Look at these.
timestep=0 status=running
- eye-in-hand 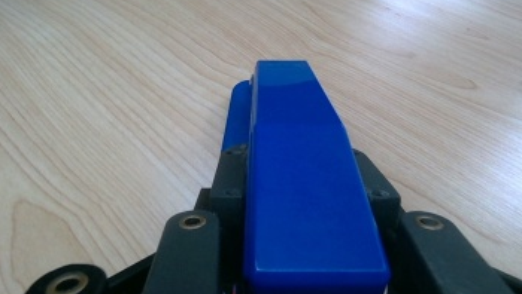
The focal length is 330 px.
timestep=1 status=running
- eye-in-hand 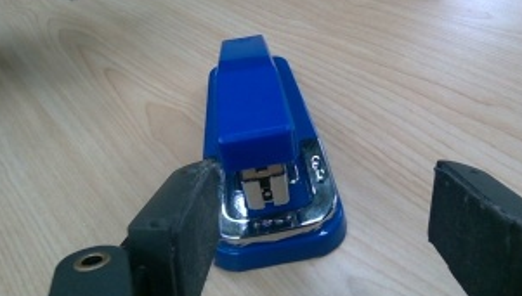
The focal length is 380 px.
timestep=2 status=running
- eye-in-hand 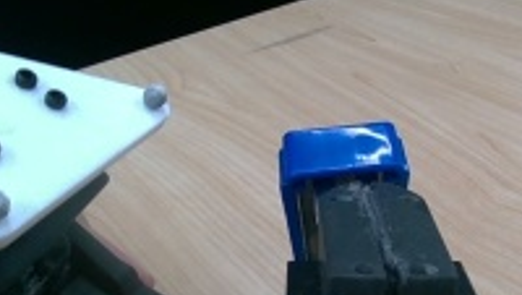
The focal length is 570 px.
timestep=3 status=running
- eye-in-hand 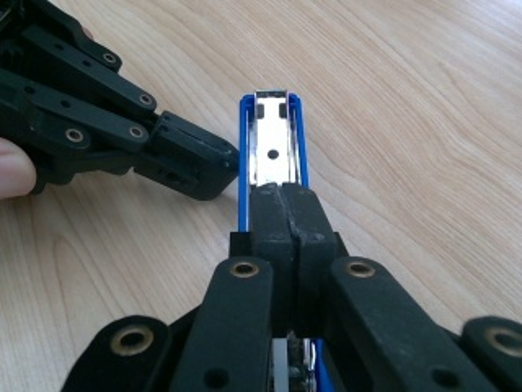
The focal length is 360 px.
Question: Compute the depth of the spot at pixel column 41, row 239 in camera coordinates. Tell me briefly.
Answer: Somewhere near 16 centimeters.

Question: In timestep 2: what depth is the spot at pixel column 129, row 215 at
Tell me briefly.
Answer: About 31 centimeters.

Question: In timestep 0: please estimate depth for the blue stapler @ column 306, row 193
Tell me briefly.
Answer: It's about 7 centimeters away.

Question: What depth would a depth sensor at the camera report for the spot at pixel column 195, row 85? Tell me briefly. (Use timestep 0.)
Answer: I'd estimate 19 centimeters.

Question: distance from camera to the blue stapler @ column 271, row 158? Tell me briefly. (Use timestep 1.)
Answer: I'd say 12 centimeters.

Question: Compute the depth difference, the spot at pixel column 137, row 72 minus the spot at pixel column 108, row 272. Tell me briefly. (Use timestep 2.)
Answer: 31 centimeters behind.

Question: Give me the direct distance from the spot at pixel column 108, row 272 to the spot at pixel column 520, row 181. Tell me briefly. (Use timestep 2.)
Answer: 23 centimeters or so.

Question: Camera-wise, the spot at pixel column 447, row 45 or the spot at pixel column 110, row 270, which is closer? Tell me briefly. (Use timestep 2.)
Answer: The spot at pixel column 110, row 270.

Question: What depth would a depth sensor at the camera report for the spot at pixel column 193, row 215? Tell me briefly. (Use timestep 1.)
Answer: Its depth is about 8 centimeters.

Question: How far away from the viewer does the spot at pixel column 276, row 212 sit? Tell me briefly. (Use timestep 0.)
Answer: It's roughly 7 centimeters from the lens.

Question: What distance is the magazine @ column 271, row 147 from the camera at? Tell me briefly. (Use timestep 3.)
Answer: About 11 centimeters from the camera.

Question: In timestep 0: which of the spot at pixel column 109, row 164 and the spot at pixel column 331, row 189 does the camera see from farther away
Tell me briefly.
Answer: The spot at pixel column 109, row 164 is more distant.

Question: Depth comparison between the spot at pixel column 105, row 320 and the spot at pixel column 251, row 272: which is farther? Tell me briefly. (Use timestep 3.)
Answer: The spot at pixel column 105, row 320 sits farther back.

